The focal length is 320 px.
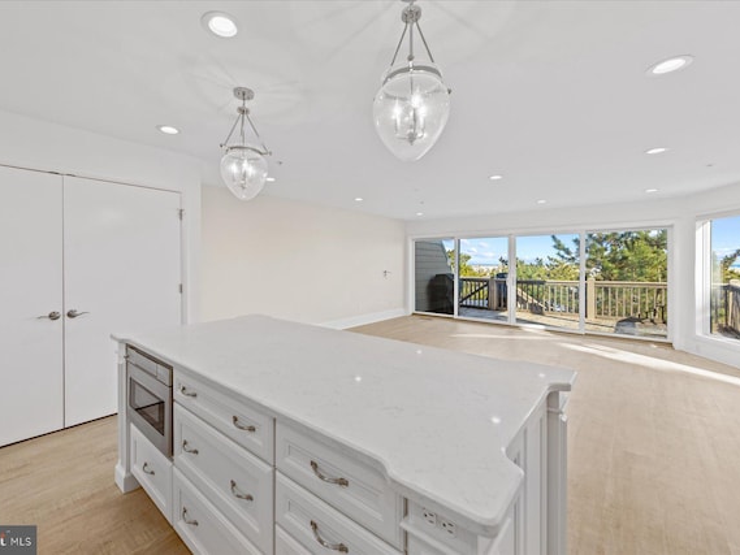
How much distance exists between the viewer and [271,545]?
3.39 feet

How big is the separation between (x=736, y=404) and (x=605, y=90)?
324cm

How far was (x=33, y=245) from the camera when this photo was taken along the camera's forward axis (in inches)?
92.2

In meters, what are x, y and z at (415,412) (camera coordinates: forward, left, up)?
(0.94, -0.13, -0.40)

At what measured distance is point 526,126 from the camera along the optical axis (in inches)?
98.1

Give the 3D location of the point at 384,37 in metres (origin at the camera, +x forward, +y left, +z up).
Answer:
(1.49, -0.06, 1.12)

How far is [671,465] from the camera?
7.06 ft

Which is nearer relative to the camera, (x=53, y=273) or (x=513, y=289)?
(x=53, y=273)

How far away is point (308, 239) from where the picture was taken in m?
5.57

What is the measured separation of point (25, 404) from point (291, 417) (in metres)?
2.81

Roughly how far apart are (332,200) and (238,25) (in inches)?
155

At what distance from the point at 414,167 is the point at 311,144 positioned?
1.23 meters

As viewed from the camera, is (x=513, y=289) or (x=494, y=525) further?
(x=513, y=289)

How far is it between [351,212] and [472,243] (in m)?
2.82

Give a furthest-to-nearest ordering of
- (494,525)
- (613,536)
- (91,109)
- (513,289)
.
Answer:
(513,289) → (91,109) → (613,536) → (494,525)

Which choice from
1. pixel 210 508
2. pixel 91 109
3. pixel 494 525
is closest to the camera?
pixel 494 525

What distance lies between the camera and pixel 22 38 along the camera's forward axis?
4.96ft

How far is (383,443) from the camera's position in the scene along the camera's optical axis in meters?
0.77

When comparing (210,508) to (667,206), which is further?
(667,206)

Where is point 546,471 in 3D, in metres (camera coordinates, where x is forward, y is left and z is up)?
(1.16, -0.62, -0.69)

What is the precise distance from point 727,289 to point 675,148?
2.92m

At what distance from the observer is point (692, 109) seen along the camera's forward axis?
7.29ft

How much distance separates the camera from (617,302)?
580 cm
